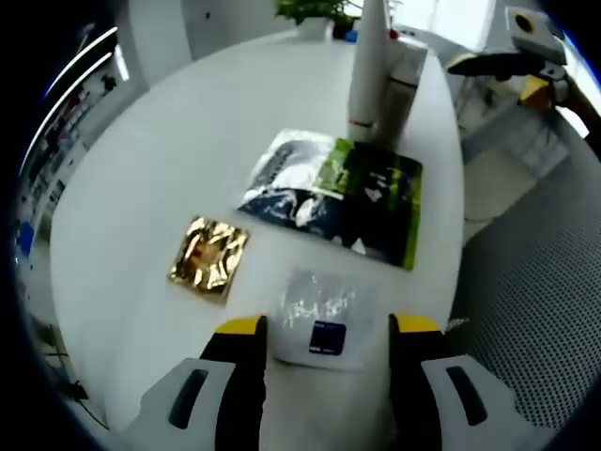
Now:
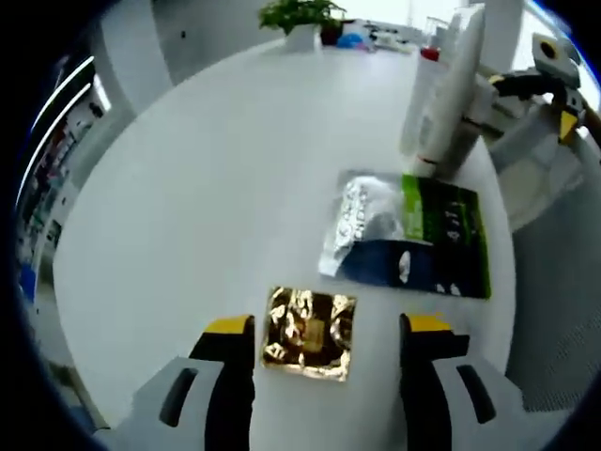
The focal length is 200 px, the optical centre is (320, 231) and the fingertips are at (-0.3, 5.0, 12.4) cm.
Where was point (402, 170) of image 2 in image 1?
[340, 135]
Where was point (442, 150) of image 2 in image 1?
[368, 111]
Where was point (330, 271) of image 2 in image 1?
[240, 208]
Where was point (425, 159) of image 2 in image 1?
[353, 120]
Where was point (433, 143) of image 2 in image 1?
[356, 103]
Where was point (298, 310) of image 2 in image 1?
[202, 236]
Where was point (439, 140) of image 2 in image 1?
[360, 100]
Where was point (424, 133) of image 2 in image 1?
[350, 96]
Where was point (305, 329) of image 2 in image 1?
[203, 251]
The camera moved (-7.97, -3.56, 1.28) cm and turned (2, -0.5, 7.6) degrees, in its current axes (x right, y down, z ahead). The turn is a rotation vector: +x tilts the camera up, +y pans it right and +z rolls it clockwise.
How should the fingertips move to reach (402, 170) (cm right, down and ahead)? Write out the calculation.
Same point in image 1: (340, 135)
Lens distortion: too large to triangulate
Estimated depth ≈ 19.6 cm
Right of the camera ≈ 8.9 cm
Down from the camera ≈ -6.6 cm
From the fingertips = (right, down, depth) − fingertips = (8.9, -6.6, 19.6) − (-0.3, 5.0, 12.4) = (9.2, -11.6, 7.2) cm
Would closing now pinch that exact spot? no
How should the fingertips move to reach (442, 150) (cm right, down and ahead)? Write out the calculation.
Same point in image 1: (368, 111)
Lens distortion: too large to triangulate
Estimated depth ≈ 14.4 cm
Right of the camera ≈ 11.0 cm
Down from the camera ≈ -7.3 cm
From the fingertips = (right, down, depth) − fingertips = (11.0, -7.3, 14.4) − (-0.3, 5.0, 12.4) = (11.3, -12.3, 2.0) cm
Would closing now pinch that exact spot? no
